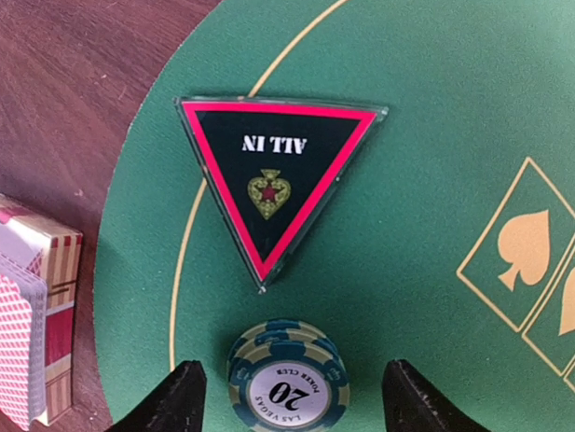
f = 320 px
camera range to the spot at 163,352:
10 cm.
camera-to-spot at 513,48 distance:
10 cm.
range to the spot at 39,29:
11 cm.
